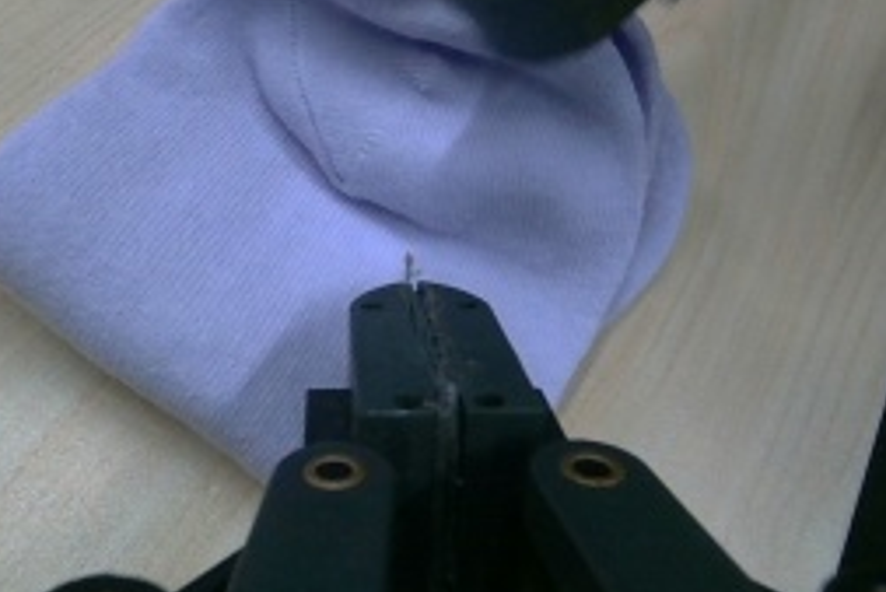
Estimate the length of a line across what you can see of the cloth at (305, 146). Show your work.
True size: about 8.6 cm
Opposite edges: (140, 25), (586, 353)
Apparent size = sqrt((586 - 140)^2 + (353 - 25)^2) = 554 px
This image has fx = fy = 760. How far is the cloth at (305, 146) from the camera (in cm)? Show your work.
Distance from the camera = focal length * true size / apparent size = 760 * 8.6 / 554 = 11.8 cm
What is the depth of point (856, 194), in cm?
16.1
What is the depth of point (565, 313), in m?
0.114
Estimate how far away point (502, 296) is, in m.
0.114
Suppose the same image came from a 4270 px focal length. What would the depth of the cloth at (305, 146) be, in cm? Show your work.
Distance from the camera = focal length * true size / apparent size = 4270 * 8.6 / 554 = 66.3 cm
